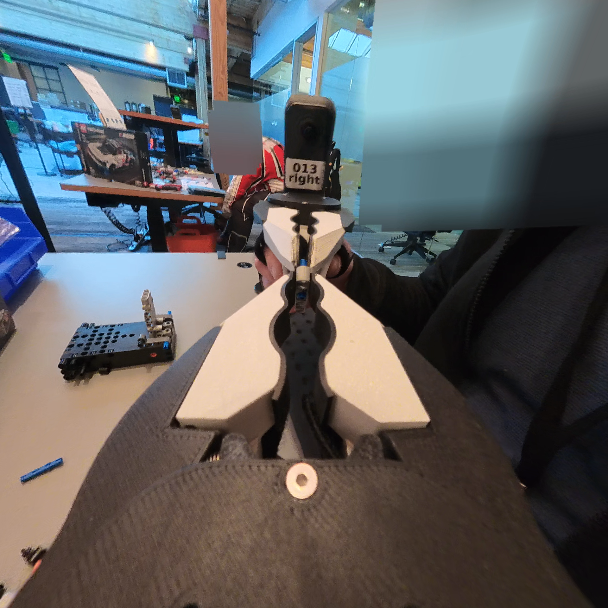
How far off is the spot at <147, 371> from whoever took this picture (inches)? 11.8 inches
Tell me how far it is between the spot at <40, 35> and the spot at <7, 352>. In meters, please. 7.462 meters
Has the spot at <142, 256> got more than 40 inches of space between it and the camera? No
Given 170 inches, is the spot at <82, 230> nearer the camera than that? Yes
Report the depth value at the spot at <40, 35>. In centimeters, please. 437.2 centimeters
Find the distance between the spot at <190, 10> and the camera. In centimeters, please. 470.0 centimeters
